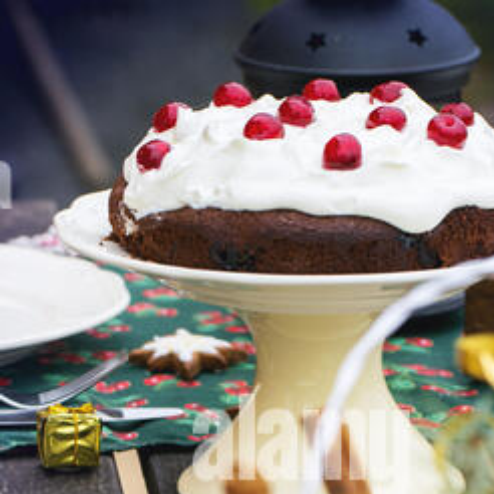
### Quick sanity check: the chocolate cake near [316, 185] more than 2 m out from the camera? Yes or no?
no

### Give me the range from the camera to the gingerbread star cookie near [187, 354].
1.332 m

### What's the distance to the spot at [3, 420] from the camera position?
1.249 m

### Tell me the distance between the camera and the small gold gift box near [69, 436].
1.179 m

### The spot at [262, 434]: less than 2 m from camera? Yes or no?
yes

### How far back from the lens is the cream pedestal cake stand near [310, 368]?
1.175 m

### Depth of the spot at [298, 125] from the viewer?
1.120 m

